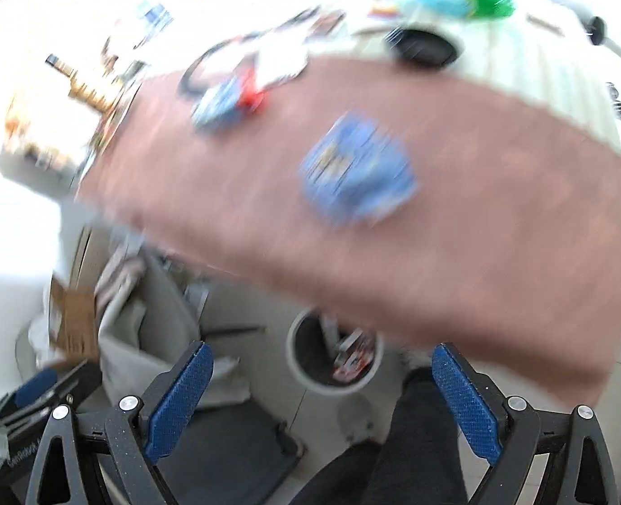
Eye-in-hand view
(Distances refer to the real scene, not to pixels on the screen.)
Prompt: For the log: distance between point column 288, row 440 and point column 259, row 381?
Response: About 25.5 cm

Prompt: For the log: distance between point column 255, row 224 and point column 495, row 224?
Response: About 24.8 cm

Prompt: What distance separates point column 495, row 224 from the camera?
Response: About 22.8 cm

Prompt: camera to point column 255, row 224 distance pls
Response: About 30.2 cm

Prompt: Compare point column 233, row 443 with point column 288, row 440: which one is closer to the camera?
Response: Point column 233, row 443

